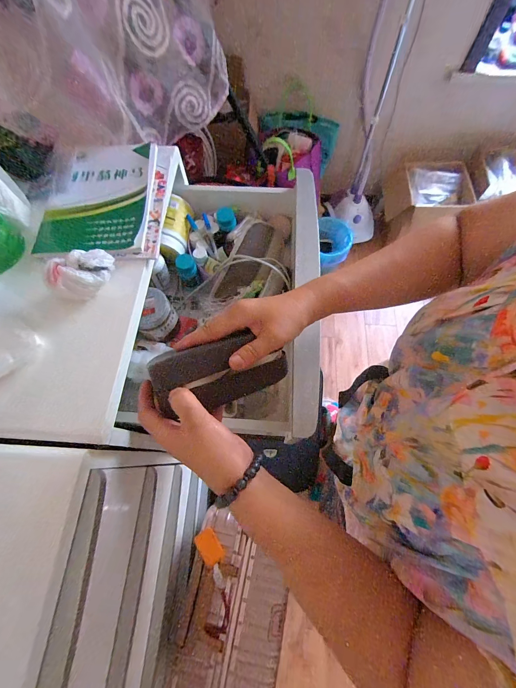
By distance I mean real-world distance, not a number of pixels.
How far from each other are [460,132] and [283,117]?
0.857 meters

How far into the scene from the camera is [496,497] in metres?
0.159

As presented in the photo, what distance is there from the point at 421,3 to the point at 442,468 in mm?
1583

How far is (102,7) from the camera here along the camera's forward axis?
50.7cm

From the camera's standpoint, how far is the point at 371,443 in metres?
0.298

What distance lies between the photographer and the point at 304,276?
1.466 metres

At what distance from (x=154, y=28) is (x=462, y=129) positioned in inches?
57.32

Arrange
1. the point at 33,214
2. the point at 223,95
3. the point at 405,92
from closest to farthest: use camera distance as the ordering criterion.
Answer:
the point at 33,214
the point at 223,95
the point at 405,92

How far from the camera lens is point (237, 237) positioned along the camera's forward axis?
24.54 inches

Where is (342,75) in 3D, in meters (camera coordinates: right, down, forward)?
(0.355, -1.130, 1.195)

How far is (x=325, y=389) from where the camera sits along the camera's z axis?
138.5cm

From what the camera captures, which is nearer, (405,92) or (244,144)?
(244,144)

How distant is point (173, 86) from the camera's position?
2.223 ft

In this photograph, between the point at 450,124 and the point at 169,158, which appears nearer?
the point at 169,158

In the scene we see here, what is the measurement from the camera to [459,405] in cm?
19.3

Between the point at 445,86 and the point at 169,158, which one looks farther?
the point at 445,86

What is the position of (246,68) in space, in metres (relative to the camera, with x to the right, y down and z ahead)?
(-0.049, -1.218, 1.263)

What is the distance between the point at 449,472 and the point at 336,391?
1226mm

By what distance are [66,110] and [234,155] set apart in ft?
2.675

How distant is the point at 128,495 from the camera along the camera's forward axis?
0.734m

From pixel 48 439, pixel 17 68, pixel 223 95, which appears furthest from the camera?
pixel 223 95

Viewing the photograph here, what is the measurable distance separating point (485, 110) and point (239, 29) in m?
1.127

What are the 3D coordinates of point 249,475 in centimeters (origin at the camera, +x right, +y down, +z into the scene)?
(-0.8, 11.8, 24.7)
